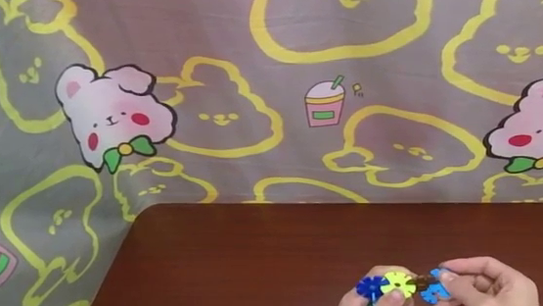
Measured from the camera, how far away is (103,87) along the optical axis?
2.243ft

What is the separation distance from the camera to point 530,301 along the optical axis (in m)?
0.35

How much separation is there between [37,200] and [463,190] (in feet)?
1.97

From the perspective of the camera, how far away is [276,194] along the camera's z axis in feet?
2.62

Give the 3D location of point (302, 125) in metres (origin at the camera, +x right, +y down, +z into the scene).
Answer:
(0.045, -0.042, 0.653)

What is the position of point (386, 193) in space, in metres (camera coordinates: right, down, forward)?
(0.194, 0.076, 0.755)

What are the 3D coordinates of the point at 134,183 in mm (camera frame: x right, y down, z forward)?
(-231, 60, 809)

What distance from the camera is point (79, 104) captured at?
0.67 m

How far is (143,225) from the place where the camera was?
2.744ft

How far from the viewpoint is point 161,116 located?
0.70 meters

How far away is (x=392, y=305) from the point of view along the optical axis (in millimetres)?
383

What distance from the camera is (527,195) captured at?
0.69m

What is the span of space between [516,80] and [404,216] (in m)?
0.31

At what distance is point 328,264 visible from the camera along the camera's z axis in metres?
0.71
